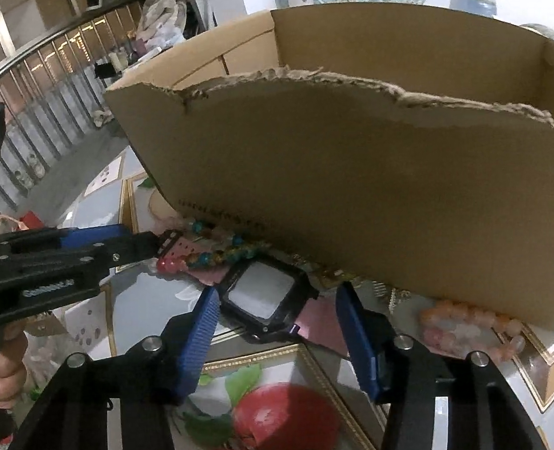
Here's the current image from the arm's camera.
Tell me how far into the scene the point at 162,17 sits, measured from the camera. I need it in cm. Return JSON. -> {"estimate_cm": 141.4}
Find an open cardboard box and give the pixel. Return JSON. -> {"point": [390, 180]}
